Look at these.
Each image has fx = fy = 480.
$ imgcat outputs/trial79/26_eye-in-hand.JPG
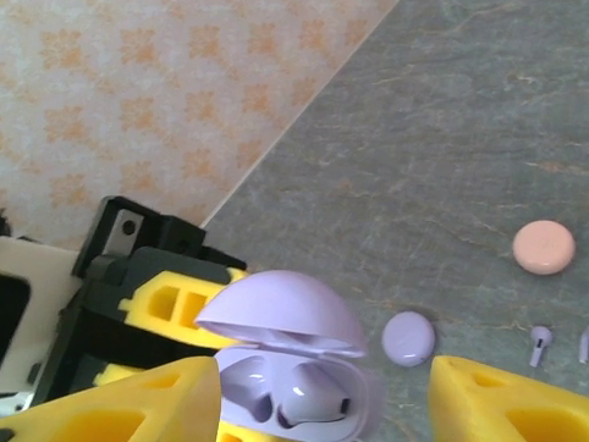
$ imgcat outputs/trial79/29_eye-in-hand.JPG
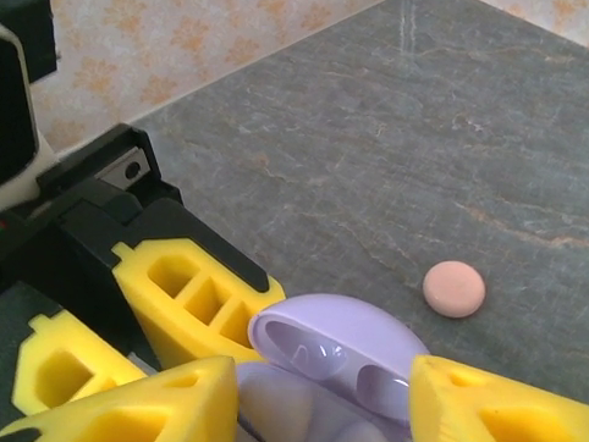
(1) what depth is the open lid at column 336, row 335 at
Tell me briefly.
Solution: Around 0.098 m.
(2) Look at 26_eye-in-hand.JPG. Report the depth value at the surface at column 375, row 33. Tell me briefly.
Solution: Depth: 0.733 m.
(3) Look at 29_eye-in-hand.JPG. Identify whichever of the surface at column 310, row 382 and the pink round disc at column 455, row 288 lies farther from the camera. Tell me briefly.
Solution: The pink round disc at column 455, row 288 is the more distant one.
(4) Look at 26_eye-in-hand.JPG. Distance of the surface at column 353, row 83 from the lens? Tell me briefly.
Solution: 0.699 m, roughly.
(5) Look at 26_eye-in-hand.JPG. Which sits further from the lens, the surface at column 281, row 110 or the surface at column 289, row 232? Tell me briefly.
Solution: the surface at column 281, row 110
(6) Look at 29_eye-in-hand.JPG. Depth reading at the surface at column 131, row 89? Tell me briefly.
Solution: I'd estimate 0.683 m.
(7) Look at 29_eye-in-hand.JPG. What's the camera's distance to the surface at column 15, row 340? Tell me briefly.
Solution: Maybe 0.107 m.
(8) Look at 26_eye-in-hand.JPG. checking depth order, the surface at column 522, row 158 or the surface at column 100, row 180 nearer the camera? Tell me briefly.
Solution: It looks like the surface at column 522, row 158 is nearer.
